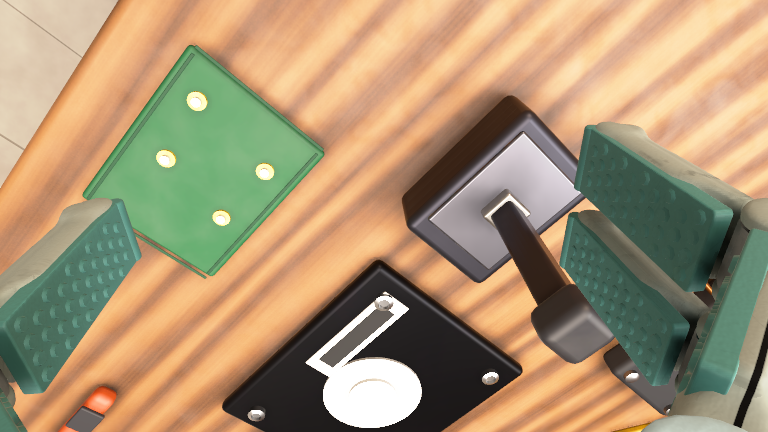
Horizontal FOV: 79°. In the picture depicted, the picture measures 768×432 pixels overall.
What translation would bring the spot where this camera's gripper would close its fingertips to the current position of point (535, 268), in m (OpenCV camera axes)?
(0.106, 0.035, 0.175)

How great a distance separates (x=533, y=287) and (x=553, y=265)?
0.019 metres

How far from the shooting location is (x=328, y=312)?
19.52 inches

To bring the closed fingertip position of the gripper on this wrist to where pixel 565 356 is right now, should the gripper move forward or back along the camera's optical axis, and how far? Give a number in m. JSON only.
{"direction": "forward", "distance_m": 0.135}

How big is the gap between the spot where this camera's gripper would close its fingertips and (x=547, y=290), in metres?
0.194

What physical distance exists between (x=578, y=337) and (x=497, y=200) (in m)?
0.148

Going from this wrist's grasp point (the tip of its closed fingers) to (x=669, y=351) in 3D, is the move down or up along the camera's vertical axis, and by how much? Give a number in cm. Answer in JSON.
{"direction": "down", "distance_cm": 2.9}

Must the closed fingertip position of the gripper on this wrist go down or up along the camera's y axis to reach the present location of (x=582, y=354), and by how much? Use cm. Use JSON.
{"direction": "down", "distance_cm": 7.9}

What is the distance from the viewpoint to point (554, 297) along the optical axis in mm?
269

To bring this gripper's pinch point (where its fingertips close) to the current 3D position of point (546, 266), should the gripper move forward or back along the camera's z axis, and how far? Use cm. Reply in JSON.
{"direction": "forward", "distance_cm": 16.9}

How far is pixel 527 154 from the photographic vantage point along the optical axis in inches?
14.59

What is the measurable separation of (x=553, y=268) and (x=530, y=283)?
17 millimetres

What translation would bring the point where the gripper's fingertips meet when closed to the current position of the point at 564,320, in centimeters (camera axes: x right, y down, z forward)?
(10.5, 5.8, 12.5)

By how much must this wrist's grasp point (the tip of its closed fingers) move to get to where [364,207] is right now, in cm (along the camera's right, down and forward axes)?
(-1.2, -0.7, 32.7)

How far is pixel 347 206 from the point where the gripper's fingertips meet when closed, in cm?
32.6

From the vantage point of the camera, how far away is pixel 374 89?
40.3 cm

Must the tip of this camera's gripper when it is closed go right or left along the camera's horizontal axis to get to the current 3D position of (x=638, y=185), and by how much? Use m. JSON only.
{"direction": "right", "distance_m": 0.063}

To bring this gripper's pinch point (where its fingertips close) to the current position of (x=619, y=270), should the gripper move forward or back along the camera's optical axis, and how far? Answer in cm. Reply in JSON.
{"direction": "back", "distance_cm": 1.9}

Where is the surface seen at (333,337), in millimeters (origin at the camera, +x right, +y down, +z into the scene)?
(-55, 131, 508)

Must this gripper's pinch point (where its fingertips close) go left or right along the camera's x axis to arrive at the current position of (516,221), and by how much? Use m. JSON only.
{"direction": "right", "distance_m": 0.107}
